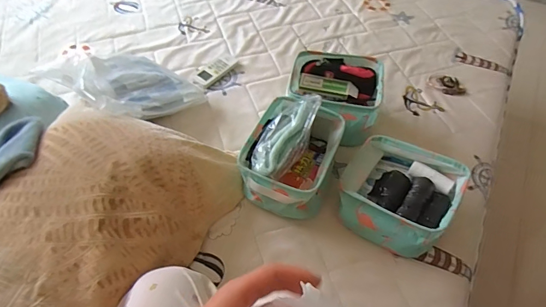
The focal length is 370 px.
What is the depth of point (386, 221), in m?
0.66
